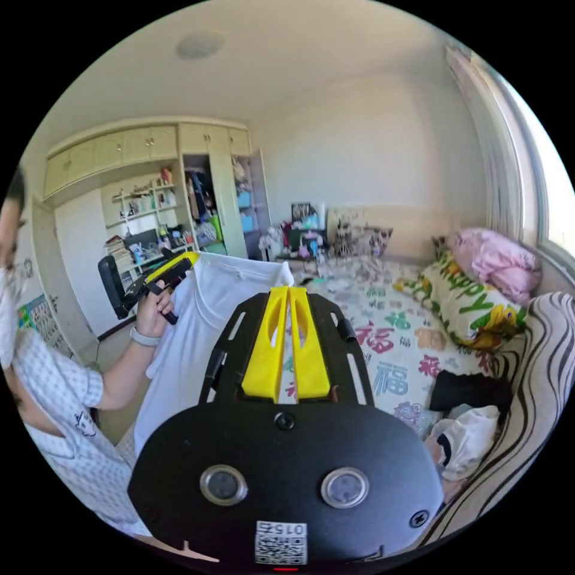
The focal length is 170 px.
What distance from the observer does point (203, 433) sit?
0.124 feet

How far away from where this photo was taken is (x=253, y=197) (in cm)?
267.1

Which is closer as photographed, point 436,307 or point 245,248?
point 436,307

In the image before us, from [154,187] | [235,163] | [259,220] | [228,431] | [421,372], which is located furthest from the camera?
[259,220]

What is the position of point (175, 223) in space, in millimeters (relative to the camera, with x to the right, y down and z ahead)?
(-1724, -1052, 2169)

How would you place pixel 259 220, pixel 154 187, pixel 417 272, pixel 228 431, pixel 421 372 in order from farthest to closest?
1. pixel 259 220
2. pixel 154 187
3. pixel 417 272
4. pixel 421 372
5. pixel 228 431

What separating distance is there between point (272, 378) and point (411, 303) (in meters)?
1.143

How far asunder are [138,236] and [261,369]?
274.3cm

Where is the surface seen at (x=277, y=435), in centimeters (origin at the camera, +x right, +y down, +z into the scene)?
(-0.3, 4.3, 4.0)

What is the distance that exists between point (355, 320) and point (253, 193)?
2.750 meters

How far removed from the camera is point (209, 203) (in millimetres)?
2210

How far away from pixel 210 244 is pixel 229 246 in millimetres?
305

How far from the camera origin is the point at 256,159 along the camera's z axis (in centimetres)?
227.0

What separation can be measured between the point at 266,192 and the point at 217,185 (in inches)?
31.24

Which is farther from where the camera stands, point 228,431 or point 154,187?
point 154,187

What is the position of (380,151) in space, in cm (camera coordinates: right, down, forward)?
(104.9, -156.1, 131.6)

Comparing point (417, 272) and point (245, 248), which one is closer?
point (417, 272)

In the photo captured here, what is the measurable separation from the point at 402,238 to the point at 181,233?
283.1cm

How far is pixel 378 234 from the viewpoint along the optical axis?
150.0 centimetres

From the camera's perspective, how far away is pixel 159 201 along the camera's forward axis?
1.847 metres

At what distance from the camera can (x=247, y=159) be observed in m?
2.333

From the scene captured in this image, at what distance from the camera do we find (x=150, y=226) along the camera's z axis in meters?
1.874

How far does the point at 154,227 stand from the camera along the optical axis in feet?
6.317
